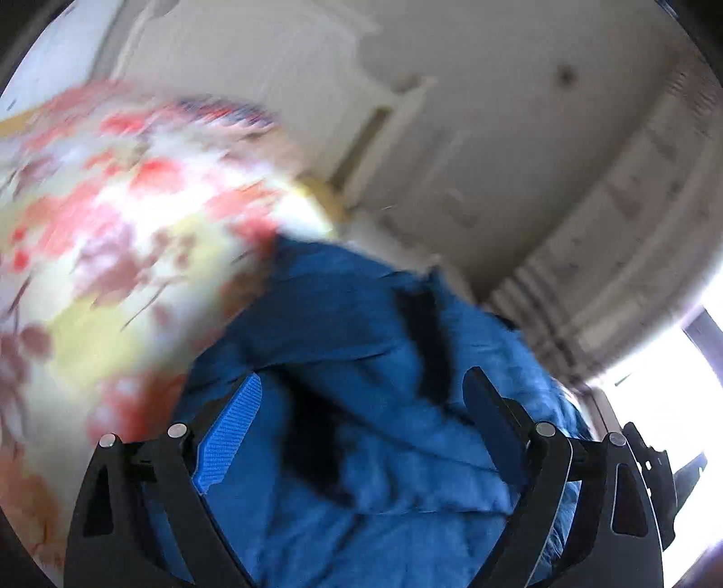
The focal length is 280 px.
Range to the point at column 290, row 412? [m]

0.143 m

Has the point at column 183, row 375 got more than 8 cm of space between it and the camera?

Yes

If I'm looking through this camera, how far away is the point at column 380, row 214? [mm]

1031 mm

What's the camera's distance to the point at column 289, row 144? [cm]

82.0 cm

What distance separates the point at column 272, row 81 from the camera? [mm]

745 mm

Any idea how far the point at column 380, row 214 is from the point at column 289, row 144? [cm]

42.8 cm

